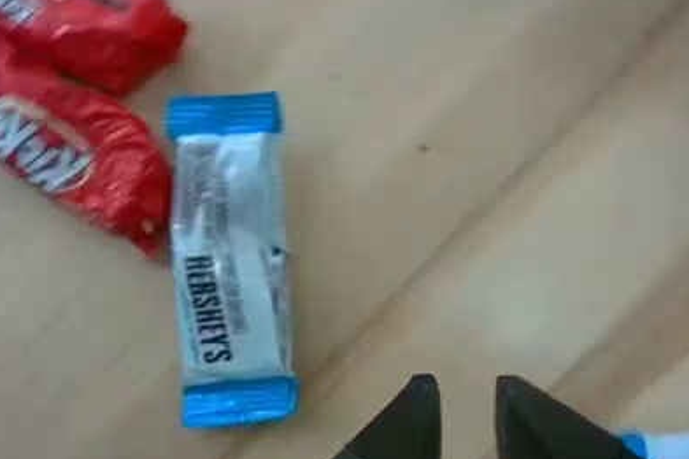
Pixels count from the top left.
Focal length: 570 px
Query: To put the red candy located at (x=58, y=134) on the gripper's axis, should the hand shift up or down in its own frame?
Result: up
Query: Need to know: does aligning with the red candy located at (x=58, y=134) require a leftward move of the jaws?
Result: Yes
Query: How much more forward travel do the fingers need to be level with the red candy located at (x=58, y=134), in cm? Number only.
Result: 6.2
